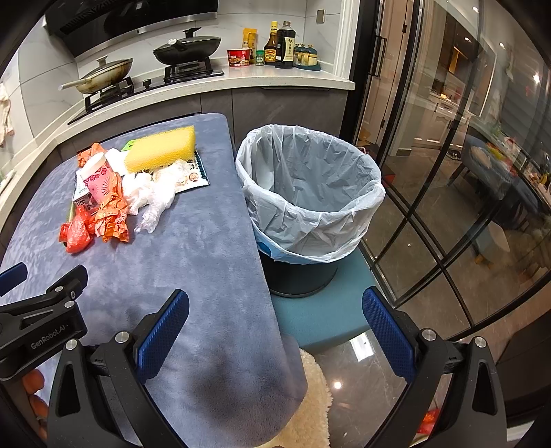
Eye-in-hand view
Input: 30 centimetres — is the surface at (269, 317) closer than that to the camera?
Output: Yes
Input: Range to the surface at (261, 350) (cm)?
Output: About 16.8 centimetres
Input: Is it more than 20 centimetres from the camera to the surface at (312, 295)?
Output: Yes
